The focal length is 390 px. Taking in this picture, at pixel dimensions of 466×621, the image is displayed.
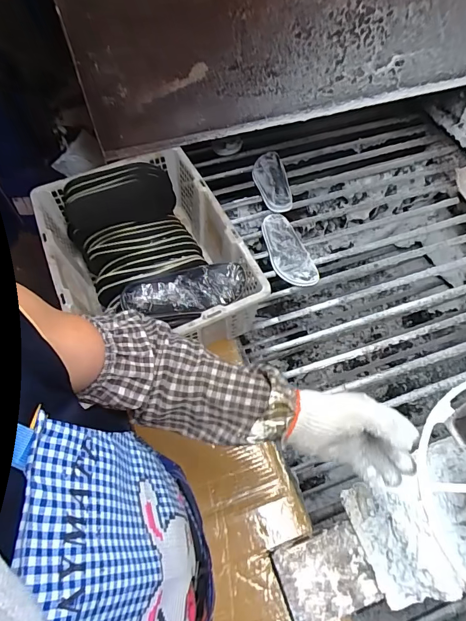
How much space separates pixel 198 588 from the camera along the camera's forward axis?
425mm

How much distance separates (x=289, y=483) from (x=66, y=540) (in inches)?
19.33

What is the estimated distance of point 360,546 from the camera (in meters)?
0.61

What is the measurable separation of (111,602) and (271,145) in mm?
1250

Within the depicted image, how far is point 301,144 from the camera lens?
1275 mm

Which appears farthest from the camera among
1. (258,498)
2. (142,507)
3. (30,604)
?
(258,498)

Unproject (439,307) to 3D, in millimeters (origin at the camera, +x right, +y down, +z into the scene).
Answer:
(699, -9, 1334)

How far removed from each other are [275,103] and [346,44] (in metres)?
0.19

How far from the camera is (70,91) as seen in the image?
1429mm

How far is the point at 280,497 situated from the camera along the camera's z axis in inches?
26.32

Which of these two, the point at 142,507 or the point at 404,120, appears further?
the point at 404,120

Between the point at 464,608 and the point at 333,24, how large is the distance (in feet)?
4.90

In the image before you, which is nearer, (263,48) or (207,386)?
(207,386)

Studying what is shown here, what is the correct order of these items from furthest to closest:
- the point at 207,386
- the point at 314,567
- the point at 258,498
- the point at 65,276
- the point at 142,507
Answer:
the point at 65,276, the point at 258,498, the point at 314,567, the point at 207,386, the point at 142,507

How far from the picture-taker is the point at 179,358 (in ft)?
1.56

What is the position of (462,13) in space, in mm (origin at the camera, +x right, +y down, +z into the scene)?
(538, -695, 924)

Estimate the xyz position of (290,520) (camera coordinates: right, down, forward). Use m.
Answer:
(0.096, 0.348, 0.655)

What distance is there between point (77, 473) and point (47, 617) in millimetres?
85

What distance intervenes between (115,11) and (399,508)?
37.98 inches

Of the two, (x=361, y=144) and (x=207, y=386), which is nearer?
(x=207, y=386)

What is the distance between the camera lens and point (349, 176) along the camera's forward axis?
3.890ft

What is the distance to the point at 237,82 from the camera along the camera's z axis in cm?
88.9

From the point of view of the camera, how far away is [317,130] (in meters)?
1.29
